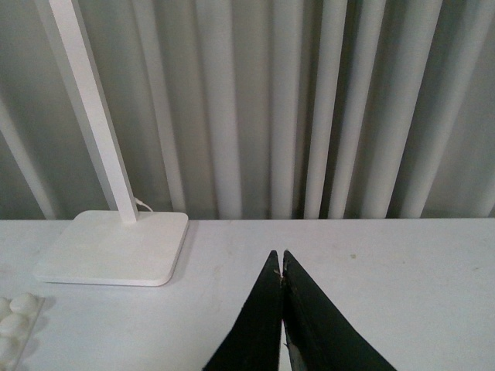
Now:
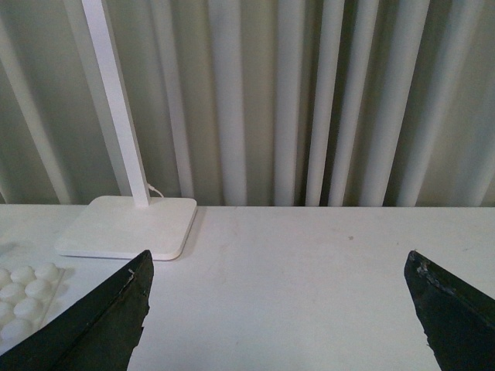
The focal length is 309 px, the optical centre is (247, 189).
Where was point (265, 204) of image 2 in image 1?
[262, 216]
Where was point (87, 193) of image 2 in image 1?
[71, 205]
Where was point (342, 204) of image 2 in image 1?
[343, 215]
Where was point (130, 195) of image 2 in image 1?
[116, 209]
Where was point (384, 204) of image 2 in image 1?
[387, 215]
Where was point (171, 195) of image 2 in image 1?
[161, 206]
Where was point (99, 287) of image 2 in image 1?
on the gripper
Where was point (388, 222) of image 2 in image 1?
[393, 237]
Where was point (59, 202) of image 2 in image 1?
[43, 215]
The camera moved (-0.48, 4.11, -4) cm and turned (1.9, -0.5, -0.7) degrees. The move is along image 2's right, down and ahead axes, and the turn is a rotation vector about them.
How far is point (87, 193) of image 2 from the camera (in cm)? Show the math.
In image 1: (71, 205)
Lens distortion: small
Corrected for the turn = (71, 205) rotated by (-1.9, 0.5, 0.7) degrees = (74, 213)
Disparity in y = 213 - 193 = 20 px
Pixels from centre = 213 - 189 = 24 px
Depth = (focal length × move down - pixels from centre × move ahead) / disparity = (309 × 4.11 - 24 × (-4)) / 20 = (1269.99 - (-96)) / 20 = 1365.99 / 20 = 68.3 cm
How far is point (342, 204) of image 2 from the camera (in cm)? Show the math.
In image 1: (343, 215)
Lens distortion: small
Corrected for the turn = (343, 215) rotated by (-1.9, 0.5, 0.7) degrees = (346, 227)
Disparity in y = 227 - 204 = 23 px
Pixels from centre = 227 - 189 = 38 px
Depth = (focal length × move down - pixels from centre × move ahead) / disparity = (309 × 4.11 - 38 × (-4)) / 23 = (1269.99 - (-152)) / 23 = 1421.99 / 23 = 61.8 cm
